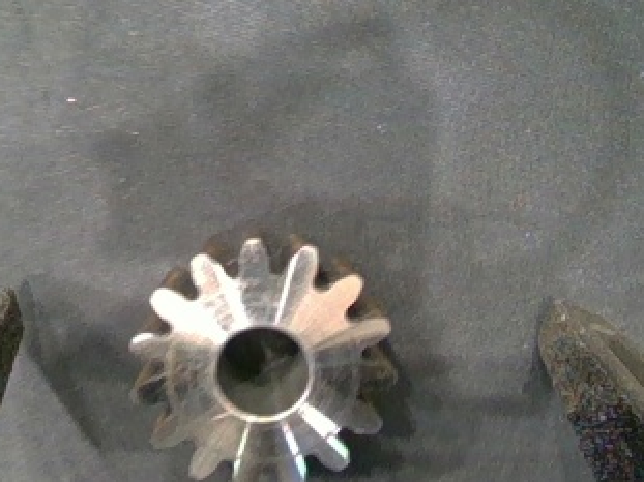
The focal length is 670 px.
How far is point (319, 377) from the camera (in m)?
0.11
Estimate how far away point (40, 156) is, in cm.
12.4
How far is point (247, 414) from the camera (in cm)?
10.9
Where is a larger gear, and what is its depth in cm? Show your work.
Position in the image: (259, 338)
Edges: (146, 369), (384, 359)
Span in the image = sqrt((384 - 146)^2 + (369 - 359)^2) = 238 px
Actual span: about 3.9 cm
Distance from the camera = focal length * actual span / span in the image = 670 * 3.9 / 238 = 11.0 cm
